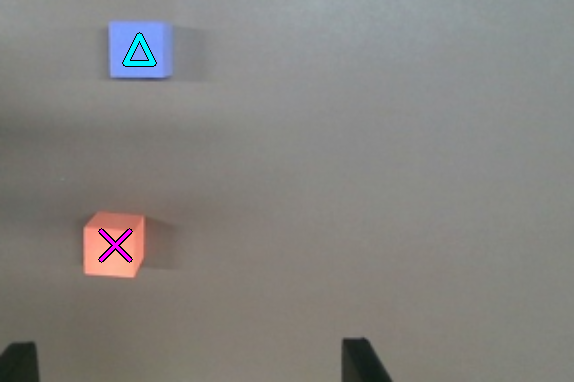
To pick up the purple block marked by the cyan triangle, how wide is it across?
7.0 centimeters
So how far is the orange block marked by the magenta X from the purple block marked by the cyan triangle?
23.2 centimeters
